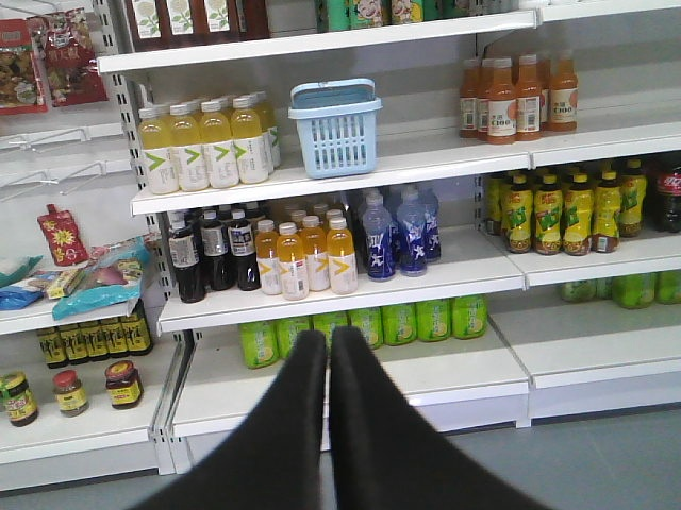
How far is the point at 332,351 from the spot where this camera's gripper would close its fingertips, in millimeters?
15

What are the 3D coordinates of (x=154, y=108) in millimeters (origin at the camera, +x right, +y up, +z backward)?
(-374, 272, -1143)

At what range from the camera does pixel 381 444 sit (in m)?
0.073

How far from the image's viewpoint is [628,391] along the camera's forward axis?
132.9cm

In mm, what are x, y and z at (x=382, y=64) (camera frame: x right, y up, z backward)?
(148, 460, -1422)

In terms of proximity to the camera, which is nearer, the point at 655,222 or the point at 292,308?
the point at 292,308

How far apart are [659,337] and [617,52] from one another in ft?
2.511

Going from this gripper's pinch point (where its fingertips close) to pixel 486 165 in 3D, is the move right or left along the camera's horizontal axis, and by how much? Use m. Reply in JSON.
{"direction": "right", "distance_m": 0.321}

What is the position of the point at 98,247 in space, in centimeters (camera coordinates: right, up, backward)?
(-66.0, -3.7, -152.3)

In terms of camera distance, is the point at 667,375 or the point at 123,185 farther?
the point at 123,185

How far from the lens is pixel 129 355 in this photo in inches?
62.79

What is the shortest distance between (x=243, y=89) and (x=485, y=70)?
630mm

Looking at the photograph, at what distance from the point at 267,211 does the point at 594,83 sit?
3.185 feet

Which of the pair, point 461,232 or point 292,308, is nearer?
point 292,308

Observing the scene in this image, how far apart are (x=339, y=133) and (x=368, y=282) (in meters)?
0.405

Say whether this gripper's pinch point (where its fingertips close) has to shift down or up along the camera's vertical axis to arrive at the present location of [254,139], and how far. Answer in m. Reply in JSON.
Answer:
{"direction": "up", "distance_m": 0.235}

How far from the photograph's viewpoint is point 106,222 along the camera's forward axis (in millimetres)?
1504

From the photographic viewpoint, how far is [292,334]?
142.4 centimetres

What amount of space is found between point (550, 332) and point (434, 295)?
42.2cm

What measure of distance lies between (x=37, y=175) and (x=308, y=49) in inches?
33.53

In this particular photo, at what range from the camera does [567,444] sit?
1281mm

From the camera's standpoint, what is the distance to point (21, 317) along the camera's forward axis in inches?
47.32

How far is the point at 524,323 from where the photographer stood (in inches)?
59.76

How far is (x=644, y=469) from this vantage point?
121.8 centimetres

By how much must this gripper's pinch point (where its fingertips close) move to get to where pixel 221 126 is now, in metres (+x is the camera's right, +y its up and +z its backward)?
(-0.226, 0.259, -1.000)
